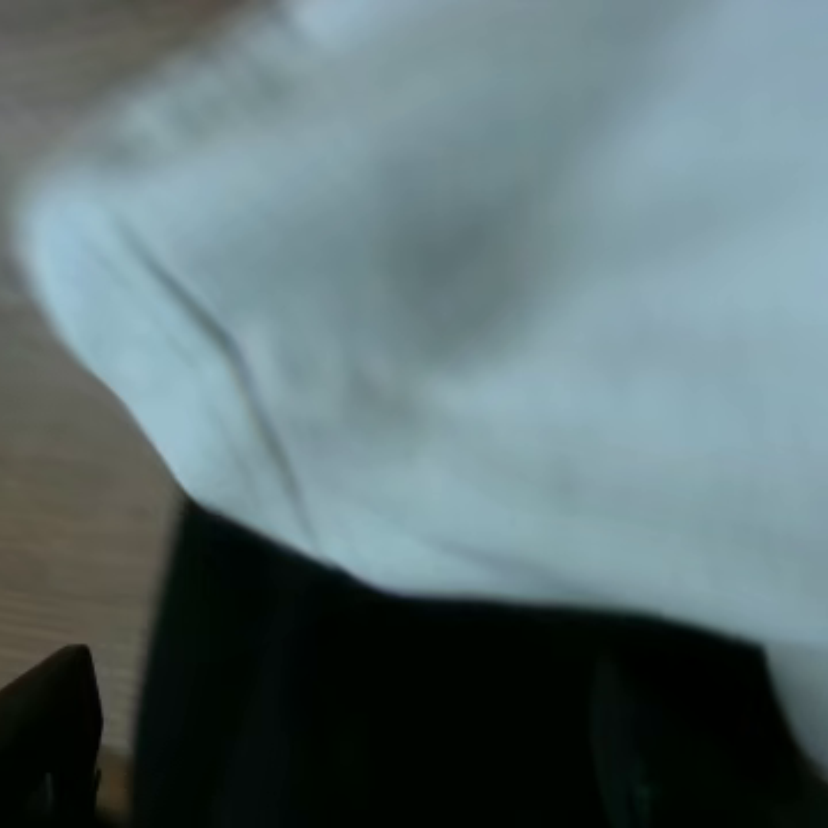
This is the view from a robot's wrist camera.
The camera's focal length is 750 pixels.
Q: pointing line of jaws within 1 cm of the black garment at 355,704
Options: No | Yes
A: No
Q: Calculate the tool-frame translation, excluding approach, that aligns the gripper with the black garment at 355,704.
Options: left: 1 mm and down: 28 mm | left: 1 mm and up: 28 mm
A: left: 1 mm and down: 28 mm
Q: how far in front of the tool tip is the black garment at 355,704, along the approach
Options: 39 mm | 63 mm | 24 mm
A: 24 mm
